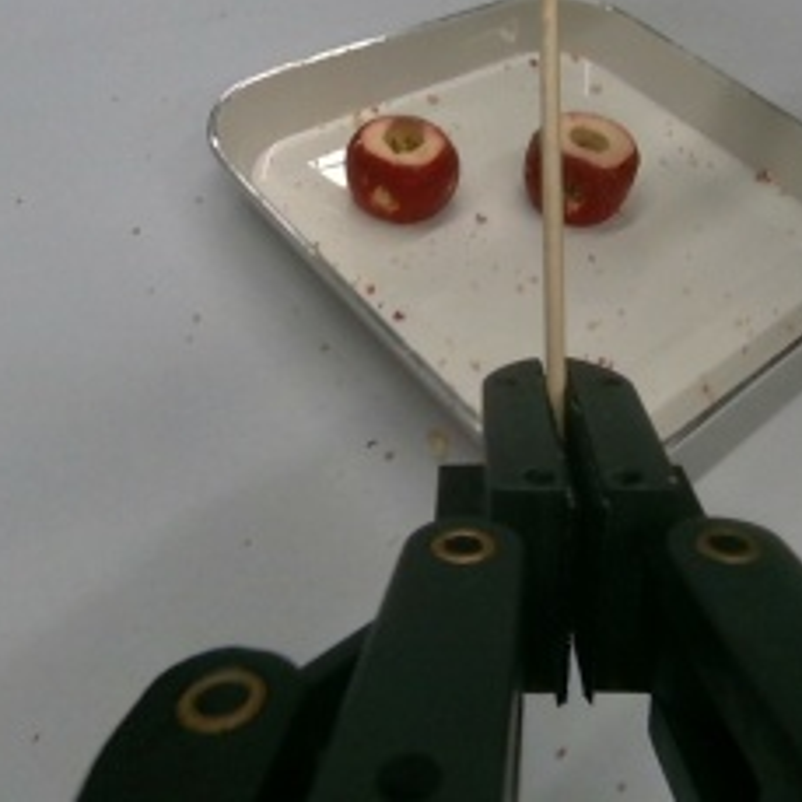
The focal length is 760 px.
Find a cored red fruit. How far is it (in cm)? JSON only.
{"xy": [404, 152], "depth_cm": 20.1}
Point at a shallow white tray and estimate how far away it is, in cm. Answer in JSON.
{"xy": [754, 243], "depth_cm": 21.3}
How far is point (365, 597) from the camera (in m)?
0.14
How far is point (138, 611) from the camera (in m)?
0.13
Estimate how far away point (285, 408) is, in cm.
16.4
